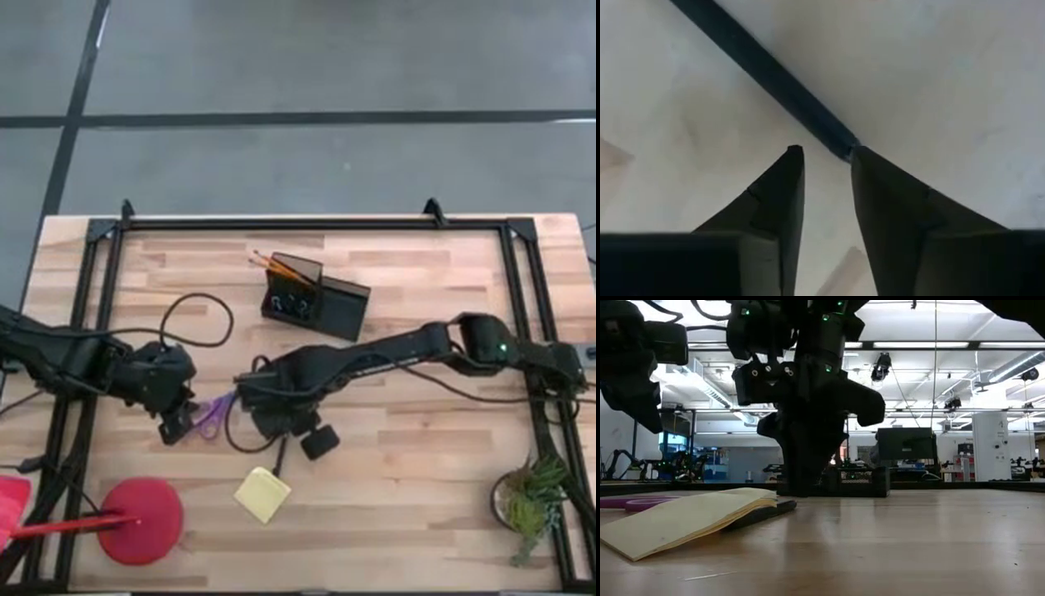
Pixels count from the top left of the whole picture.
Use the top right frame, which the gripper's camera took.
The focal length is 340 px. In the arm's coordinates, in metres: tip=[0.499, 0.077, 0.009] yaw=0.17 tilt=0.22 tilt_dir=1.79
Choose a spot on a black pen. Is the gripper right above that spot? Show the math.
Black pen: at (732, 45)
Spot straight below the gripper: (833, 155)
Gap right in the image ~ -0.034 m
Gap up in the image ~ 0.038 m
Image right, in the arm's axes = (cos(yaw), sin(yaw)) = (cos(0.17), sin(0.17)) = (0.986, 0.169)
Image up, in the arm's axes = (-sin(yaw), cos(yaw)) = (-0.169, 0.986)
Move = gap right * image right + gap up * image up = -0.034 * (0.986, 0.169) + 0.038 * (-0.169, 0.986) = (-0.040, 0.032) m
New position = tip + move = (0.499, 0.077) + (-0.040, 0.032) = (0.459, 0.109) m
Length of the move = sqrt((-0.040)**2 + 0.032**2) = 0.051 m
Lined up (within 0.02 m)? 0.051 >= 0.02, so no
